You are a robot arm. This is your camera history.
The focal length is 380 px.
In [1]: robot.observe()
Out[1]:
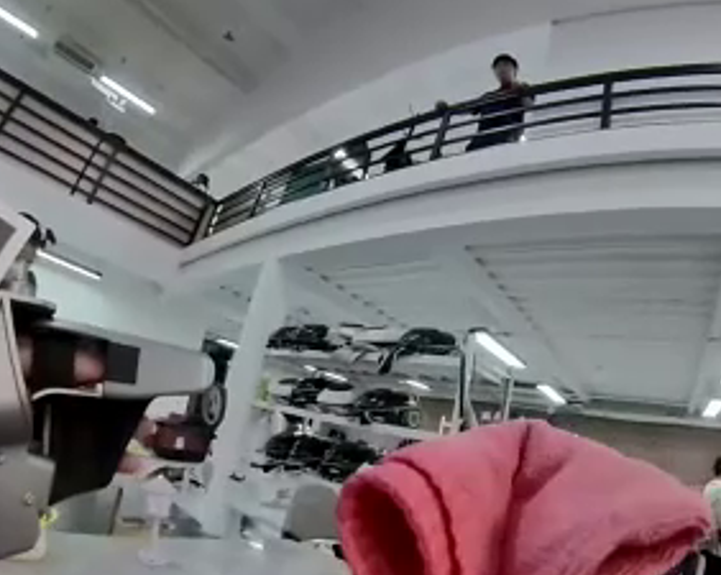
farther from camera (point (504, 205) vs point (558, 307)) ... point (558, 307)
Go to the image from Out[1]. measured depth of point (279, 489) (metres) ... 2.79
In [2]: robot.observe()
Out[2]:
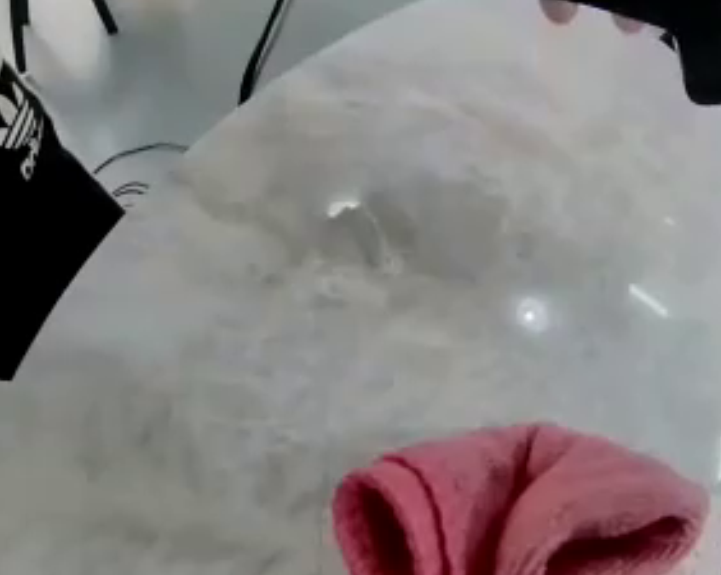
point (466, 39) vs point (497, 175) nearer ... point (497, 175)
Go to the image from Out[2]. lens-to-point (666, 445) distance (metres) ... 0.12
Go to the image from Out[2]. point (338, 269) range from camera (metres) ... 0.14
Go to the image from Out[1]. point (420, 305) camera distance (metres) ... 4.44
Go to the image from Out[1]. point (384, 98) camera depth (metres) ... 4.86
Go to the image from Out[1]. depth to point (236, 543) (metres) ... 0.98
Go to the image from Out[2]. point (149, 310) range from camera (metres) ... 0.13
